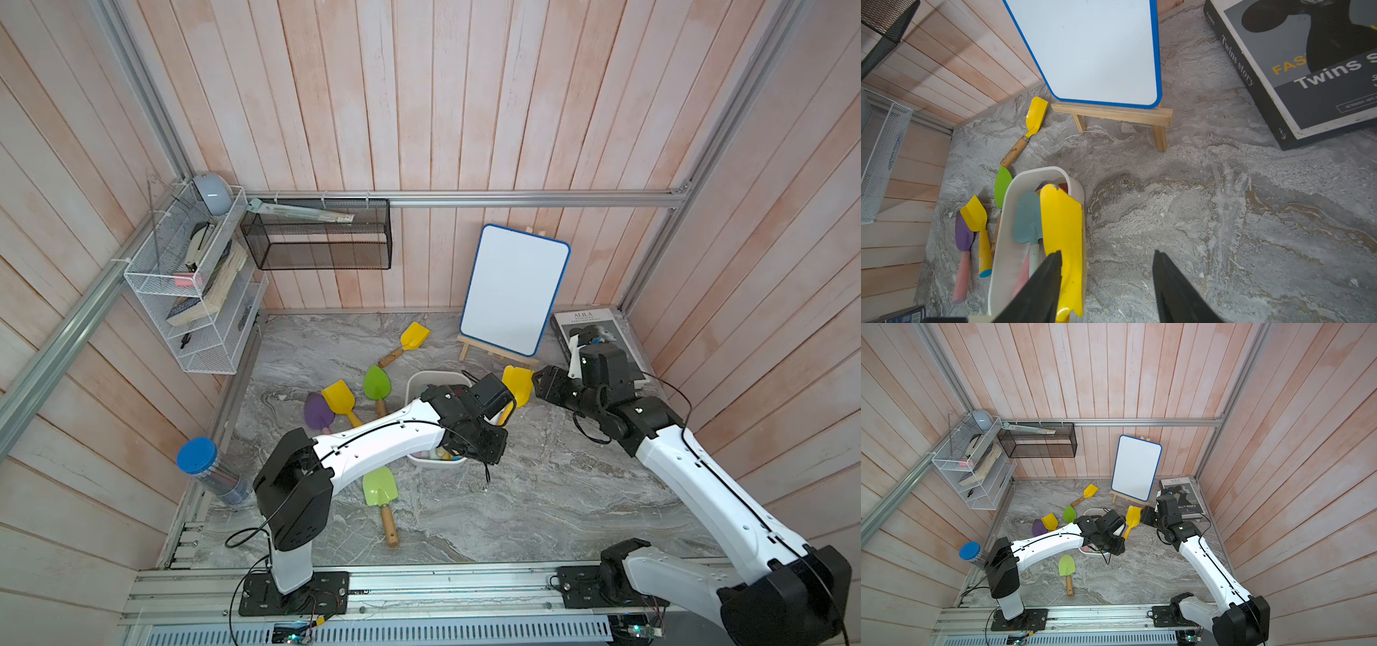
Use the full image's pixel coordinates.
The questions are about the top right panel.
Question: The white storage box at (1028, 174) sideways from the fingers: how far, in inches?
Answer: left by 6.3 inches

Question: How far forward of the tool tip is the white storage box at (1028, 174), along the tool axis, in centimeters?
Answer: roughly 24.2 centimeters

